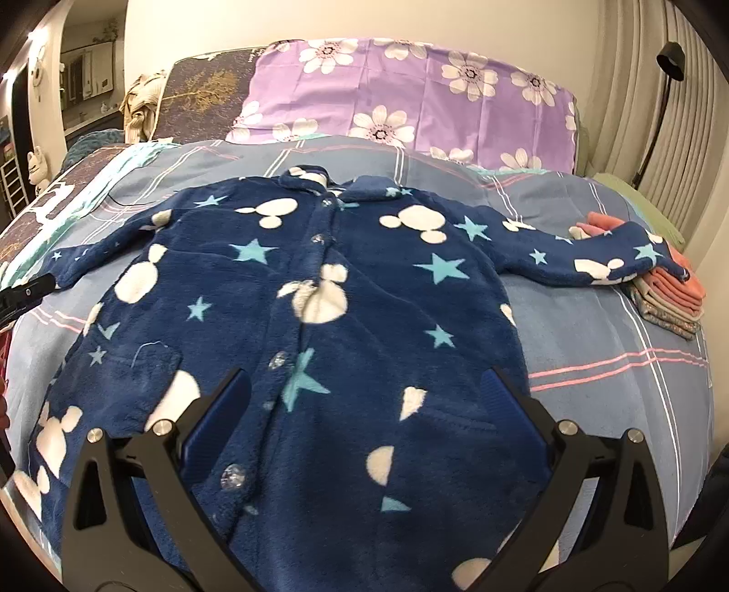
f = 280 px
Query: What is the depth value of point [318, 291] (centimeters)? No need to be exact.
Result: ~24 cm
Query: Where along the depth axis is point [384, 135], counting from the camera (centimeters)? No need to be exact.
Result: ~93 cm
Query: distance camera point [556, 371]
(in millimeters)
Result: ~205 mm
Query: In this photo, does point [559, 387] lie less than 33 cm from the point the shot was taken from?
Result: yes
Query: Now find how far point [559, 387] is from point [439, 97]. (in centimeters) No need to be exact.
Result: ~109 cm
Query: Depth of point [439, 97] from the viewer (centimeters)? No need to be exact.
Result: ~88 cm
